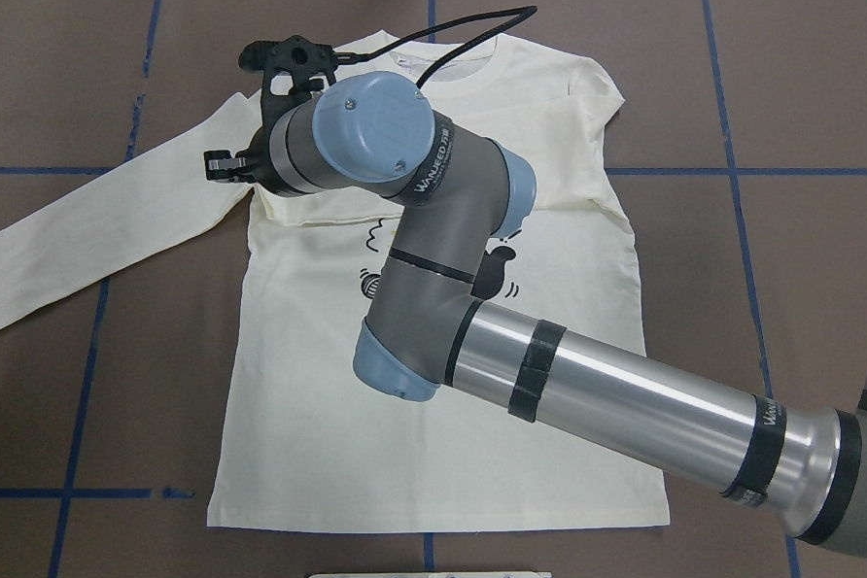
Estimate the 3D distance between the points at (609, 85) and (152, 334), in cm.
67.5
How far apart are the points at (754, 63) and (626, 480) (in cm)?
61.3
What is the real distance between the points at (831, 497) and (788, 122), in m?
0.634
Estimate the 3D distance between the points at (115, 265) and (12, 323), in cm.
13.2
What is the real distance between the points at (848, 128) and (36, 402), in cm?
109.2
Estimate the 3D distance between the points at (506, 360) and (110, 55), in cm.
77.4
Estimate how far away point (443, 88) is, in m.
0.939
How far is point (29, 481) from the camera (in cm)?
75.9
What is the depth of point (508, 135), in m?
0.914
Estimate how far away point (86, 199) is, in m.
0.878
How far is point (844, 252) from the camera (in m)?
0.861
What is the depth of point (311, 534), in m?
0.739
